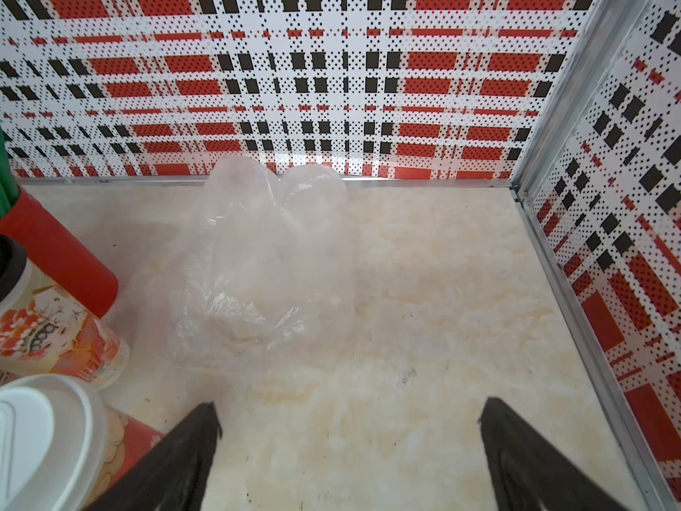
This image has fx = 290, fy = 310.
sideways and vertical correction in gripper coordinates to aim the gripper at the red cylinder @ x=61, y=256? left: 31.9 cm / down: 5.8 cm
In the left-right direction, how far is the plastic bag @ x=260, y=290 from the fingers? left: 11.7 cm
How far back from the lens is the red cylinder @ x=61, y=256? 32.7 cm
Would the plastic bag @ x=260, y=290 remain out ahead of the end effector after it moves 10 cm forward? yep
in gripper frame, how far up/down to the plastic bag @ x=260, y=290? down: 13.1 cm
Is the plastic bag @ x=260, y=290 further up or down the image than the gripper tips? up
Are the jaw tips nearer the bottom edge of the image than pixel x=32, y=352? yep
